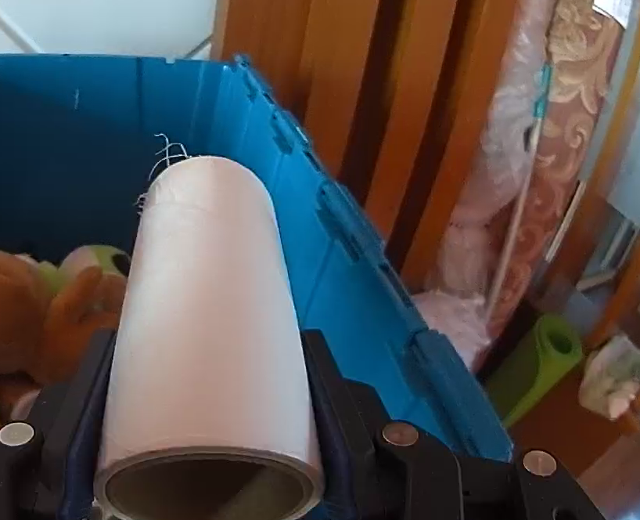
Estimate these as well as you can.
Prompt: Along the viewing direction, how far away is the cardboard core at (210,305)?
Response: 100 millimeters

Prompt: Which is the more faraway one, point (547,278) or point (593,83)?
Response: point (547,278)

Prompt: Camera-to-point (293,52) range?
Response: 623 millimeters

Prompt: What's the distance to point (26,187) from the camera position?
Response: 483 millimeters

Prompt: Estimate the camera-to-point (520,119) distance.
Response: 819 millimeters

